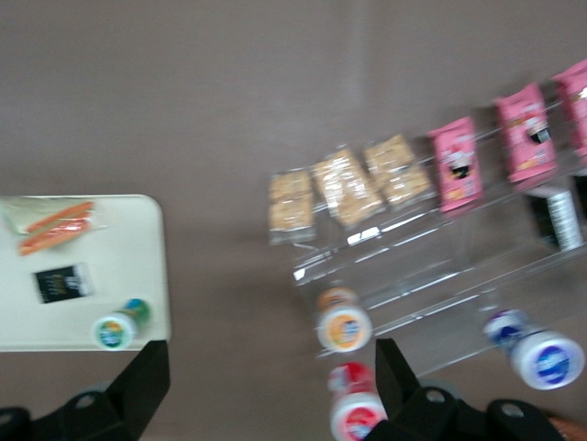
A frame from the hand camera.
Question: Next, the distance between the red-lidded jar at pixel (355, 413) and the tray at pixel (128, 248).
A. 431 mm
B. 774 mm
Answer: A. 431 mm

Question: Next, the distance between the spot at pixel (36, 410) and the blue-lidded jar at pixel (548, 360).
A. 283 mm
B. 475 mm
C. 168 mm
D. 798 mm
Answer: D. 798 mm

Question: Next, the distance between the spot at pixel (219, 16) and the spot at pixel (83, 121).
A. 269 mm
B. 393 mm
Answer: A. 269 mm

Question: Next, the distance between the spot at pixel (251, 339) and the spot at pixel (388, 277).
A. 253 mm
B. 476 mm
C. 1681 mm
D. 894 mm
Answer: A. 253 mm

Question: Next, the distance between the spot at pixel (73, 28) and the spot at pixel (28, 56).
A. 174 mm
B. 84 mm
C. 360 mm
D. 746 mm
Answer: B. 84 mm

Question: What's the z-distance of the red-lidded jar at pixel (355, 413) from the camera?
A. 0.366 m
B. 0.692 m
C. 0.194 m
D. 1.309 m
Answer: A. 0.366 m

